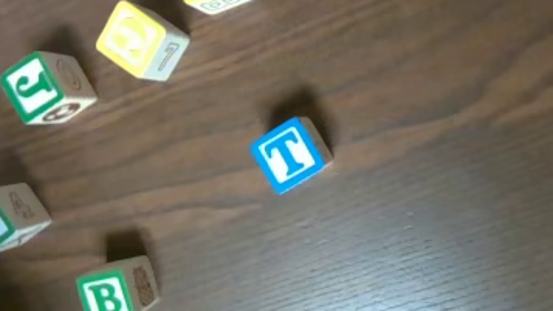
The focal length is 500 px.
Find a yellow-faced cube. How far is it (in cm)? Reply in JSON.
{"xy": [143, 44], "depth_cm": 26.0}
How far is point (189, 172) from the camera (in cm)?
29.9
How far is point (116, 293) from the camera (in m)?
0.283
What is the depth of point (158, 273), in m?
0.311
